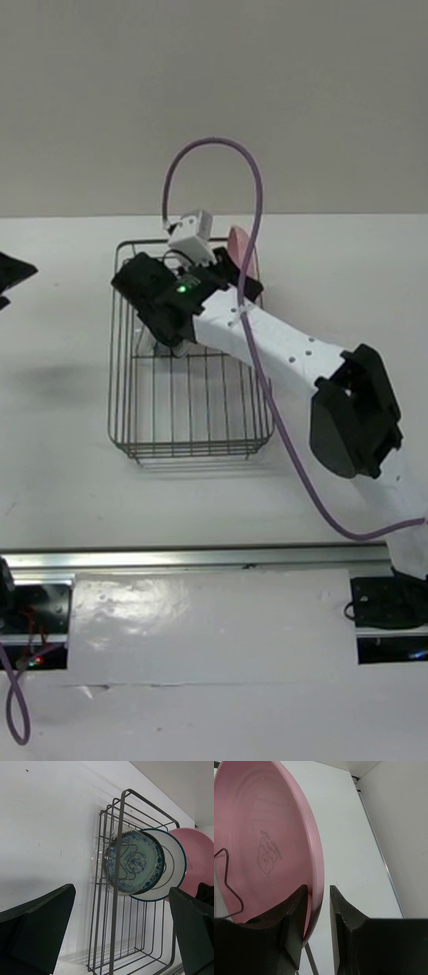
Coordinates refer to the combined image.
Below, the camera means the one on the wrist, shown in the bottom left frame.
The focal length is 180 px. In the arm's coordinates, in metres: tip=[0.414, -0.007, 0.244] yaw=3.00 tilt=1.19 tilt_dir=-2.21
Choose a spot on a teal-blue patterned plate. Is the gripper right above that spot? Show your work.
Teal-blue patterned plate: at (134, 861)
Going straight down, the gripper lands at: (22, 885)
Error right in the picture ≈ 0.205 m
Error up in the picture ≈ 0.056 m
Picture right, in the arm's axes = (cos(yaw), sin(yaw)) = (cos(3.00), sin(3.00)) = (-0.990, 0.141)
Picture up, in the arm's axes = (-sin(yaw), cos(yaw)) = (-0.141, -0.990)
Move = error right × picture right + error up × picture up = 0.205 × (-0.990, 0.141) + 0.056 × (-0.141, -0.990) = (-0.211, -0.027) m
Target = tip + move = (0.414, -0.007) + (-0.211, -0.027) = (0.203, -0.034) m
Distance to move = √((-0.211)² + (-0.027)²) = 0.213 m
Lined up (within 0.02 m)? 0.213 ≥ 0.02, so no
